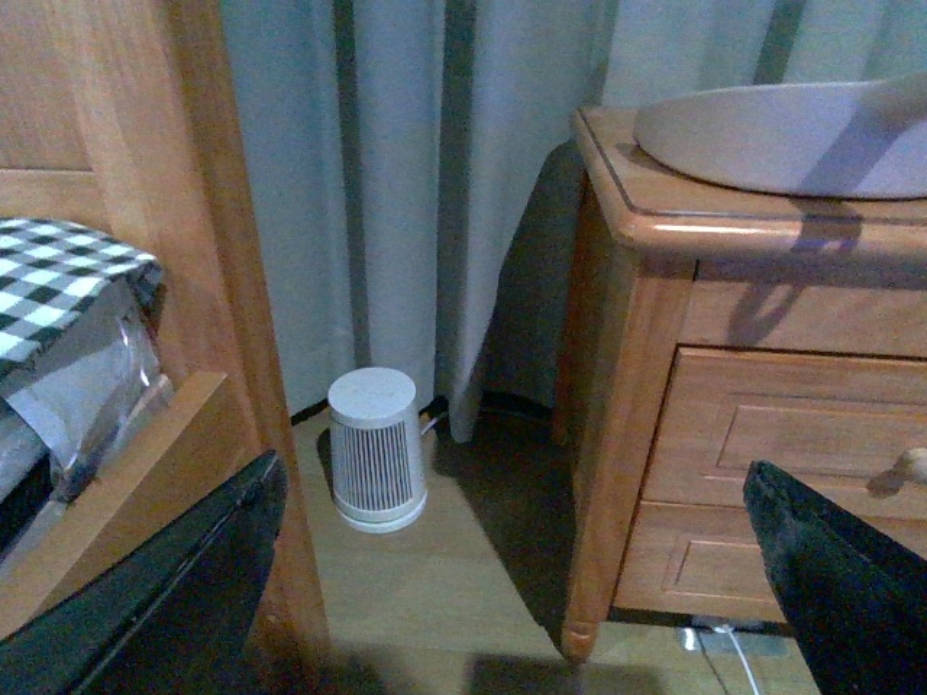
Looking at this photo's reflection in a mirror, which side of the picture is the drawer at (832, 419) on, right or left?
left

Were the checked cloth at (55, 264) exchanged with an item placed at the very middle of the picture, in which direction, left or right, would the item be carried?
left

